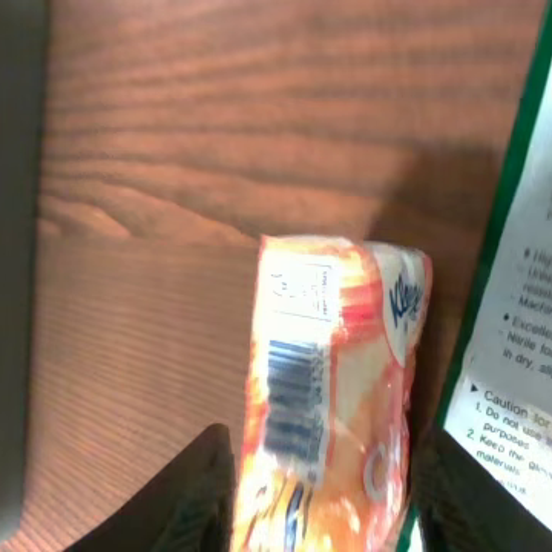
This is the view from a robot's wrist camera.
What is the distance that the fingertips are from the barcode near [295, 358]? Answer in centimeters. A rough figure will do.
About 2 centimeters

